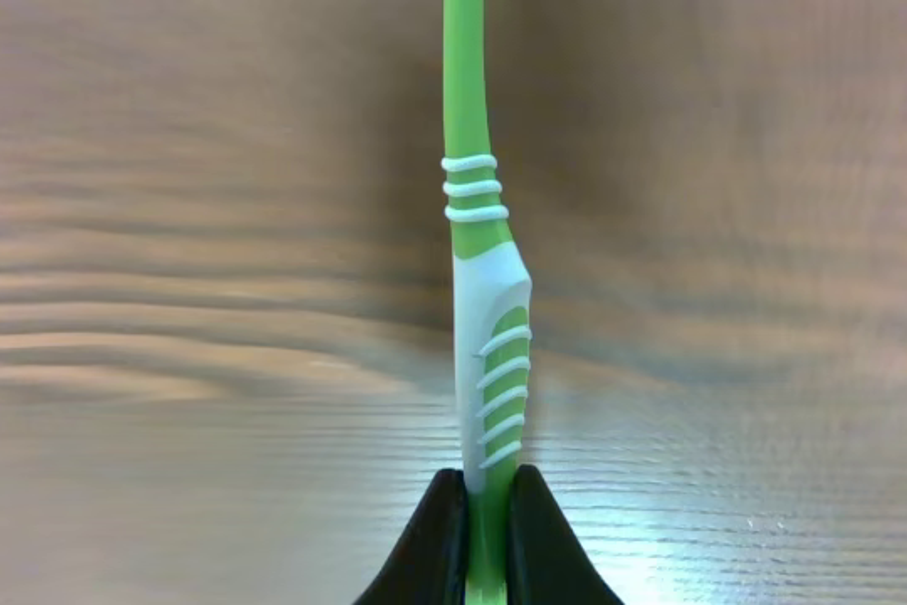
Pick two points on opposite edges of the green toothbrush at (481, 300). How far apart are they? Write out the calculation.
Real size ≈ 1.1 cm
Opposite edges: (456, 302), (528, 298)
Size in pixels = √((528 - 456)² + (302 - 298)²) = 72 px
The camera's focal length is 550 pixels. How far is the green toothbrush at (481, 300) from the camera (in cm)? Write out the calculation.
Depth = focal length · real size / size in pixels = 550 · 1.1 / 72 = 8.4 cm
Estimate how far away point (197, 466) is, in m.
0.176
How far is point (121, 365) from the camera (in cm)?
17.5
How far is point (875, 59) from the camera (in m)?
0.146
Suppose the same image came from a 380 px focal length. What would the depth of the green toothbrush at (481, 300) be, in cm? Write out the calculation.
Depth = focal length · real size / size in pixels = 380 · 1.1 / 72 = 5.8 cm
